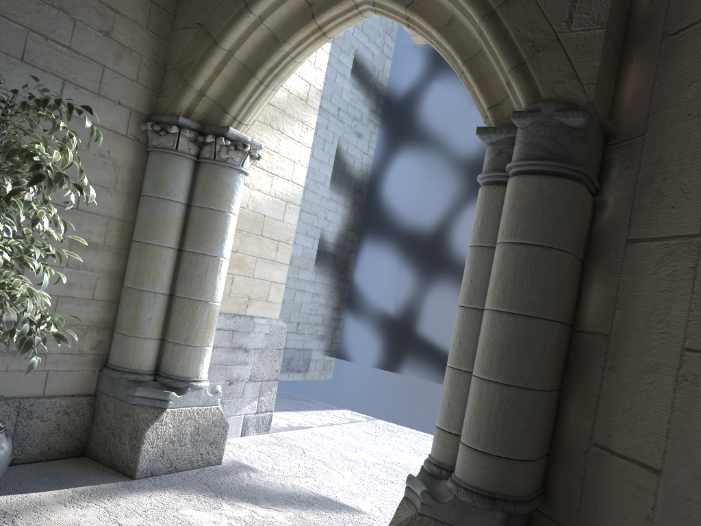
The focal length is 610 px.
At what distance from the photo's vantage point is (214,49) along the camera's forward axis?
2908mm

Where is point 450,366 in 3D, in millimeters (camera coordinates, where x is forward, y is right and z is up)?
(2278, 377, -281)

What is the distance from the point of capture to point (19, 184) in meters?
1.93

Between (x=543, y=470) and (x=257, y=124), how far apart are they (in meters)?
2.61

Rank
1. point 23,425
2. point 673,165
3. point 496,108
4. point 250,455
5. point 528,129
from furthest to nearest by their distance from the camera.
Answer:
point 250,455 > point 23,425 > point 496,108 > point 528,129 > point 673,165

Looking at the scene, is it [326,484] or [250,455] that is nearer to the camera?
[326,484]

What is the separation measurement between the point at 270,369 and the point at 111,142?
1.85 meters

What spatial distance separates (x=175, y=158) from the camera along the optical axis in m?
2.99

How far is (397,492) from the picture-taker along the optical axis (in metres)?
3.38

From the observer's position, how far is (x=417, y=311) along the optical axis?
425cm

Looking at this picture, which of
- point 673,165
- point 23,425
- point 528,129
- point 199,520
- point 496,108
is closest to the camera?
point 673,165

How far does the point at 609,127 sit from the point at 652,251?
50 cm

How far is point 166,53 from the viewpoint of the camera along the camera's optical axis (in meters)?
3.09

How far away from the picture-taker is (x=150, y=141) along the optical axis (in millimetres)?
3002

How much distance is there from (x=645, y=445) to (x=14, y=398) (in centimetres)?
251

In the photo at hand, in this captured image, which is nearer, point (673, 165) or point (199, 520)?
point (673, 165)

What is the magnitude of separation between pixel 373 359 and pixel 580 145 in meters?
2.66

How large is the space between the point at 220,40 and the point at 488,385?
2055 mm

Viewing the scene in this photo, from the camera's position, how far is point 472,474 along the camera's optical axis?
1996 mm

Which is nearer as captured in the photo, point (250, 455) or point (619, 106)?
point (619, 106)

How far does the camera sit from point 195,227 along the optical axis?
9.95 feet

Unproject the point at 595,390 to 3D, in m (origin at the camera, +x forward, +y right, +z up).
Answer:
(2.01, 0.81, -0.33)

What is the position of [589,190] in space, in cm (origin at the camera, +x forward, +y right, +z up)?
(215, 84, 36)
